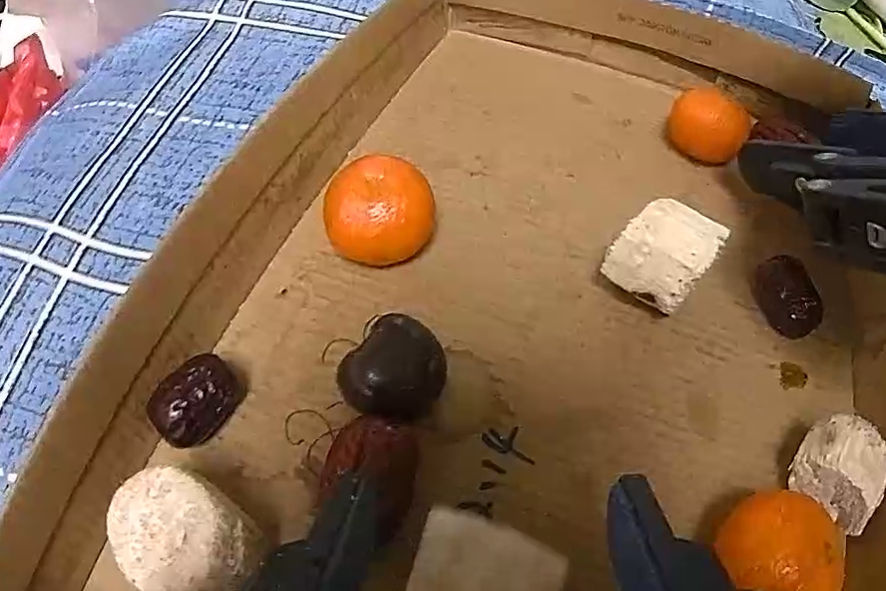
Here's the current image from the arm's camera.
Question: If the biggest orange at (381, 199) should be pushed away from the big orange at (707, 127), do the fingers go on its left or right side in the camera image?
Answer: right

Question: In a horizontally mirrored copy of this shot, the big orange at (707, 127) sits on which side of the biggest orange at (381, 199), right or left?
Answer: left

